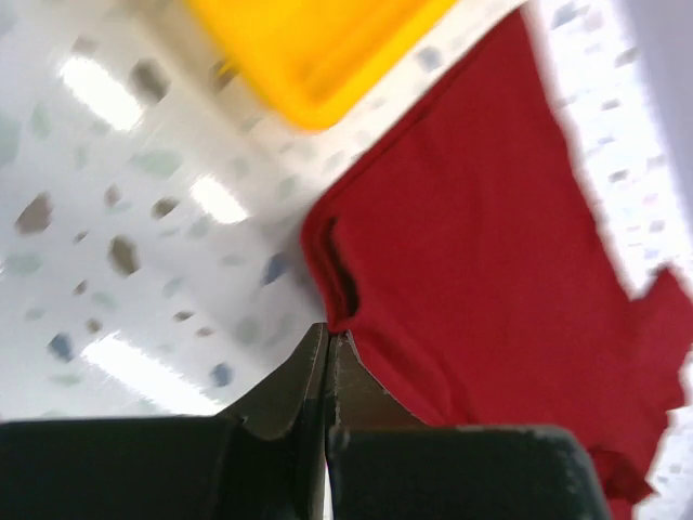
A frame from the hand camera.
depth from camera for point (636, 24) Depth: 40.4 centimetres.
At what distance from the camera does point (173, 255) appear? Roughly 23.3 centimetres from the viewpoint.
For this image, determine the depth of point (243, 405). Depth: 8.0 centimetres.
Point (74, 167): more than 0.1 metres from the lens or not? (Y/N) Y
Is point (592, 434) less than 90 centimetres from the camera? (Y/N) Y
